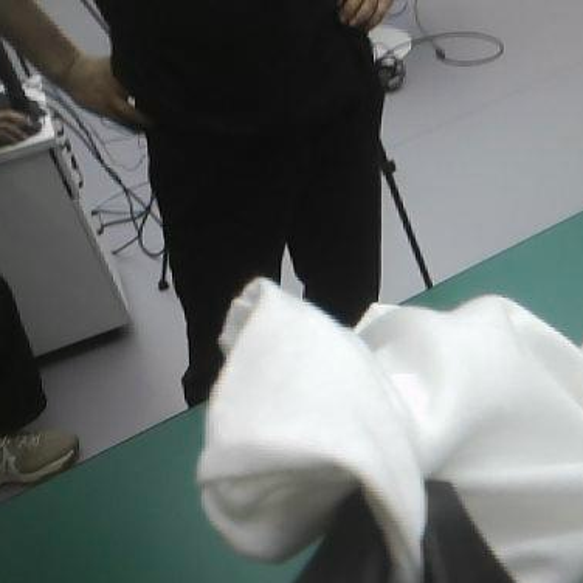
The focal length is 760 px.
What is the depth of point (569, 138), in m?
2.635
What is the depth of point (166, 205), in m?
1.207
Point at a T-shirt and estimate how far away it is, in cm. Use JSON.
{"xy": [219, 65], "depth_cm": 103.2}
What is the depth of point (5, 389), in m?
1.802
